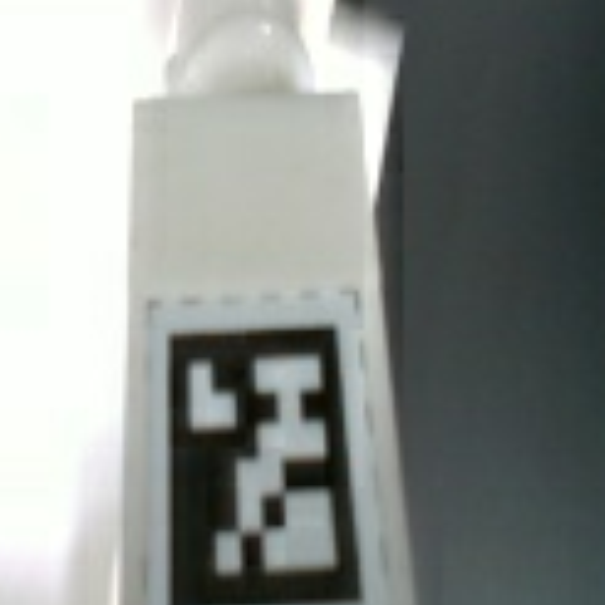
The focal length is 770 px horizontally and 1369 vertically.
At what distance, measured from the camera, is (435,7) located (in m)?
0.253

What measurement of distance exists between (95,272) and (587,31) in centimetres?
16.5

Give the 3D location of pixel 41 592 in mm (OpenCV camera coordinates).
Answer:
(-90, 57, 261)

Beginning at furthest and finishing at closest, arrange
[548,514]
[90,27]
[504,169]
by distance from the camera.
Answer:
[548,514], [504,169], [90,27]

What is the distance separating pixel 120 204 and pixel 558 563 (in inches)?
7.11

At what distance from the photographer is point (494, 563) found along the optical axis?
0.982 feet

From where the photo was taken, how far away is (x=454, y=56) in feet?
0.845

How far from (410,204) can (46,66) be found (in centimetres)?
12.0

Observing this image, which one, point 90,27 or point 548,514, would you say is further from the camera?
point 548,514

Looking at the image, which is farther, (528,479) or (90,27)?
(528,479)

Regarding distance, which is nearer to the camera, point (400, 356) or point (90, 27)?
point (90, 27)

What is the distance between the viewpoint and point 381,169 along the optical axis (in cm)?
26.0

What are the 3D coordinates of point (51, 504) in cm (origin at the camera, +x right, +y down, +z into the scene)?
(-8.5, 3.9, 25.5)

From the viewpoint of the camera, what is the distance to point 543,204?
274 mm

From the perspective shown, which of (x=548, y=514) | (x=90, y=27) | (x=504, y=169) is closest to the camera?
(x=90, y=27)

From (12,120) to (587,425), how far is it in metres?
0.209

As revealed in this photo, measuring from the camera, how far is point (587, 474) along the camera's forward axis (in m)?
0.299

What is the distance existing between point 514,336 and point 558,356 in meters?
0.018

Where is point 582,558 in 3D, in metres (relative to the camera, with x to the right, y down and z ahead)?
(0.104, 0.054, 0.306)

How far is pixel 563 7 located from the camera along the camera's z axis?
26.2 cm

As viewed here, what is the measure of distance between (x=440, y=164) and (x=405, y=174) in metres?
0.012

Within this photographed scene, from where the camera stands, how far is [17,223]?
9.25 inches

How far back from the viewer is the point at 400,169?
0.261 meters
